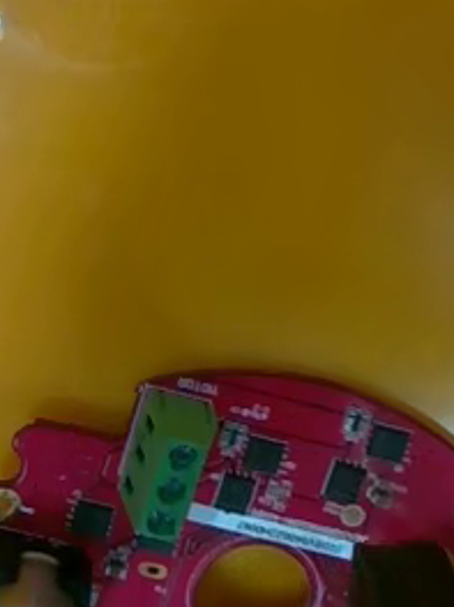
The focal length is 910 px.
What is the distance between the camera and the spot at pixel column 362, row 280? Use cm. Return JSON.
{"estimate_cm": 13.5}

Judging from the image, how far is the spot at pixel column 270, row 17 from the spot at pixel column 240, row 515? Use cm. Return JSON.
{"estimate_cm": 7.5}

How far back from the lens is the spot at pixel column 95, row 255? Use cm. Return JSON.
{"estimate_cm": 13.1}

Let me know the depth of the spot at pixel column 155, row 114. Use cm. Return JSON.
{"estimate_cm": 12.2}

Which has the lower depth value, the spot at pixel column 270, row 17 or the spot at pixel column 240, row 515? Return JSON.
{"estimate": "spot at pixel column 270, row 17"}

i need the depth for the spot at pixel column 26, row 338
Use cm. Return JSON.
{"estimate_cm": 13.7}

At what distance from the camera does the spot at pixel column 28, row 587 appear? Use cm. Return JSON.
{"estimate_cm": 13.4}

